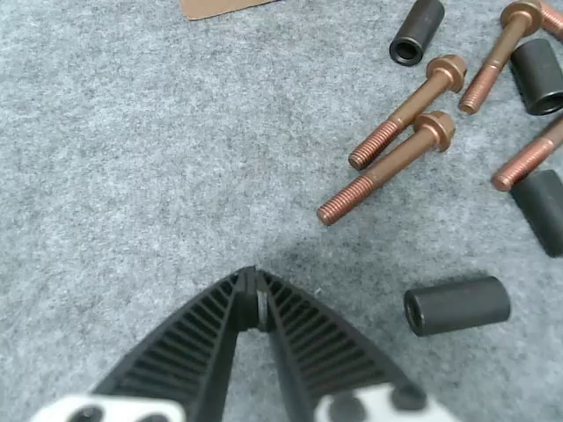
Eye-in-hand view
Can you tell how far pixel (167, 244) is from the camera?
7.0 in.

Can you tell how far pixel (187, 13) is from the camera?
9.3 in.

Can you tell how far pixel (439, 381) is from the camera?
6.0 in.

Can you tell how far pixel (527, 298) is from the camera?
6.4 in.

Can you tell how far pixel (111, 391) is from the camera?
3.1 in.

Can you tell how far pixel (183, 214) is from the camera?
7.2 in.

